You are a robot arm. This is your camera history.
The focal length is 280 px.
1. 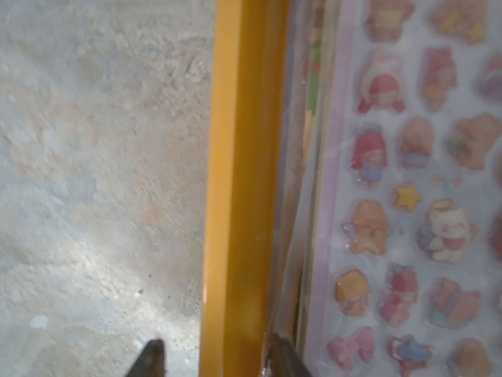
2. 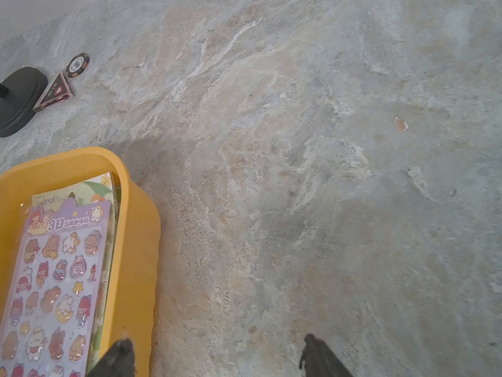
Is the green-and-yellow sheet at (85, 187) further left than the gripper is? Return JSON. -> {"result": true}
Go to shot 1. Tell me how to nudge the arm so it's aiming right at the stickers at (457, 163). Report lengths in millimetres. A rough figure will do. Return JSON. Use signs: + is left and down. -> {"left_mm": -85, "down_mm": -50}
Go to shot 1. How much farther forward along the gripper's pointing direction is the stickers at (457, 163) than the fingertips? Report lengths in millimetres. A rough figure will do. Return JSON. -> {"result_mm": 31}
